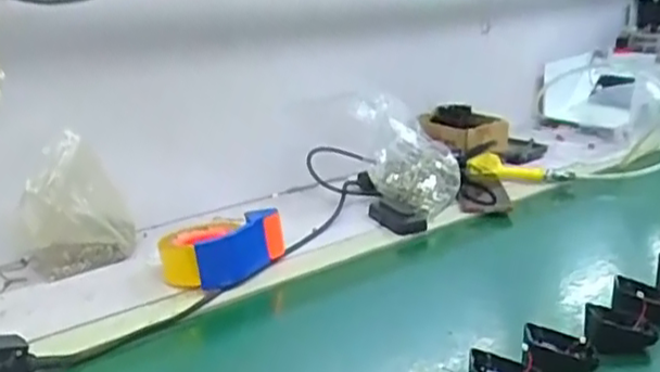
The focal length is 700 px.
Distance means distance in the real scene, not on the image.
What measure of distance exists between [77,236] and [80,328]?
0.165 m

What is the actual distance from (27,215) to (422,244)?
530mm

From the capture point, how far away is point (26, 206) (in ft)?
2.738

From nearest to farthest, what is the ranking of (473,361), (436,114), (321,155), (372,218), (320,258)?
(473,361)
(320,258)
(372,218)
(321,155)
(436,114)

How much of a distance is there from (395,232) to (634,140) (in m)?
0.704

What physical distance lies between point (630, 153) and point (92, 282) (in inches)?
41.60

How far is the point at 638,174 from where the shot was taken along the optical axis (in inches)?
47.46

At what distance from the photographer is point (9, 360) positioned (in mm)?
621

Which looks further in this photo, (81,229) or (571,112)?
(571,112)

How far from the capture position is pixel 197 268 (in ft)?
2.660

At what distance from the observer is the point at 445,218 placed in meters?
1.051

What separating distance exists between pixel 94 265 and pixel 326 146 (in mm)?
475

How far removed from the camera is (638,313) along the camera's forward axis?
0.721 m

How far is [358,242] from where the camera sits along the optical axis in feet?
3.144

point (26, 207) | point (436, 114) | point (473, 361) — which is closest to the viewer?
point (473, 361)

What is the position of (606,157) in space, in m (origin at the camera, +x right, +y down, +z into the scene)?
(0.544, -0.056, 1.386)

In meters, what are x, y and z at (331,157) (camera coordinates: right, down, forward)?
(0.003, -0.049, 1.202)

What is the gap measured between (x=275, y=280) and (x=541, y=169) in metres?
0.609

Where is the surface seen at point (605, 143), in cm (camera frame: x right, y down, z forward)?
(56.1, -8.6, 143.6)

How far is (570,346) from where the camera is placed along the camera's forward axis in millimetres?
664

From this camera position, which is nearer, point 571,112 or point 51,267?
point 51,267

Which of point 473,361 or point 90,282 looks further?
point 90,282

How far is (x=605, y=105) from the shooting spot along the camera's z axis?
1.514 meters
